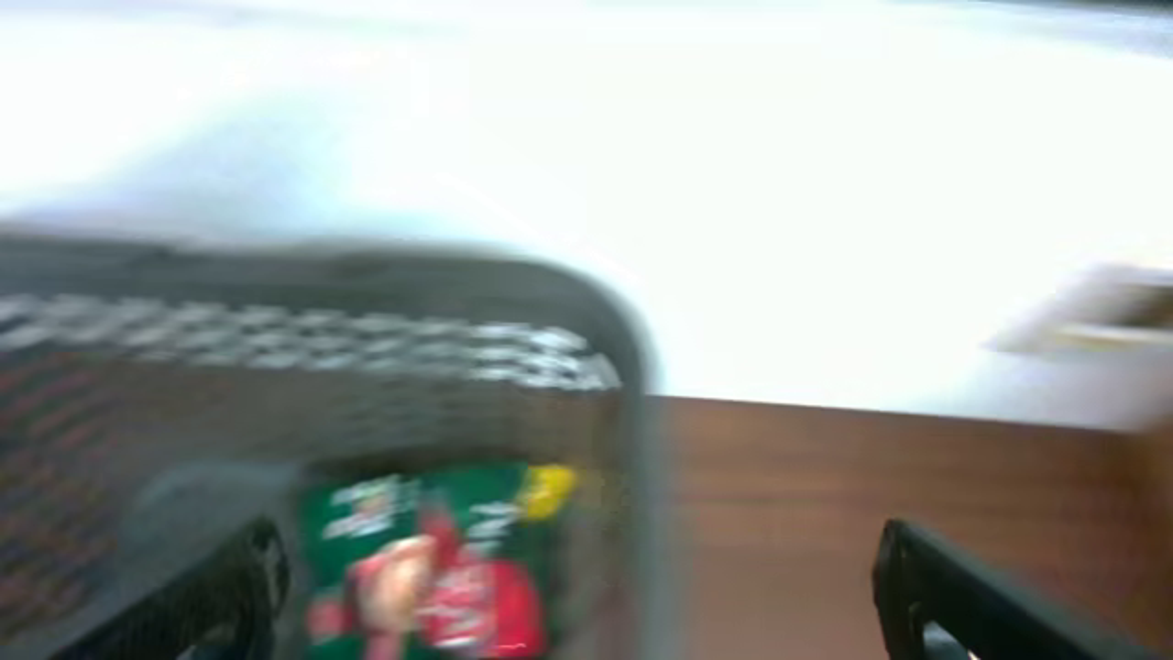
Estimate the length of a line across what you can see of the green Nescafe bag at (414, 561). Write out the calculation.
True size ≈ 18.0 cm
Edges: (309, 564), (555, 559)
Size in the image = √((555 - 309)² + (564 - 559)²) = 246 px
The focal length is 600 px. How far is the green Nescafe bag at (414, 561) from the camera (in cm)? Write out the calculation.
Depth = focal length · true size / size in the image = 600 · 18.0 / 246 = 43.9 cm
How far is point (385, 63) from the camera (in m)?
0.329
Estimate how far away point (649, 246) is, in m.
0.440
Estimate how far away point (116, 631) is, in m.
0.061
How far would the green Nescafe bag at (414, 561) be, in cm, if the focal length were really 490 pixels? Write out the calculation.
Depth = focal length · true size / size in the image = 490 · 18.0 / 246 = 35.9 cm
